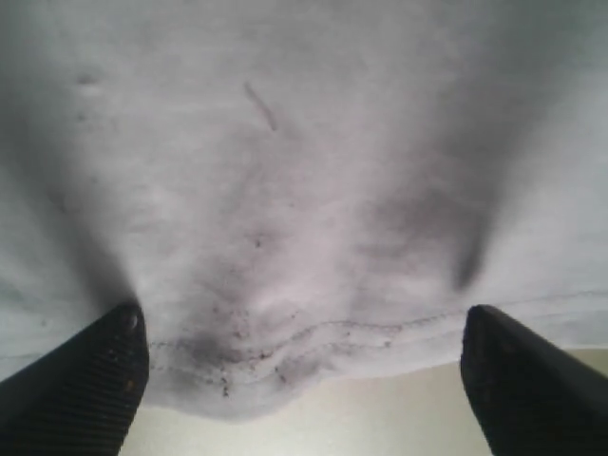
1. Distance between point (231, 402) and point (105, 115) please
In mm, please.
Estimated: 81 millimetres.
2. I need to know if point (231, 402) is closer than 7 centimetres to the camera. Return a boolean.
false
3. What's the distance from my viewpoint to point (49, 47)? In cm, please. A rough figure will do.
I'd say 9 centimetres.
